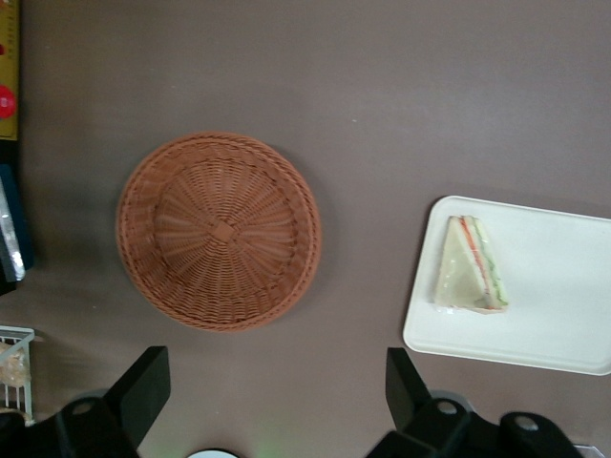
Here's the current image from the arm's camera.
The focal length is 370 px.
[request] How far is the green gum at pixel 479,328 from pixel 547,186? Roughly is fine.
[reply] Not visible.
[request] distance camera the basket at pixel 221,233
Roughly is fine.
[reply] 57 centimeters.
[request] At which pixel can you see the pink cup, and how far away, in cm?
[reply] Not in view.
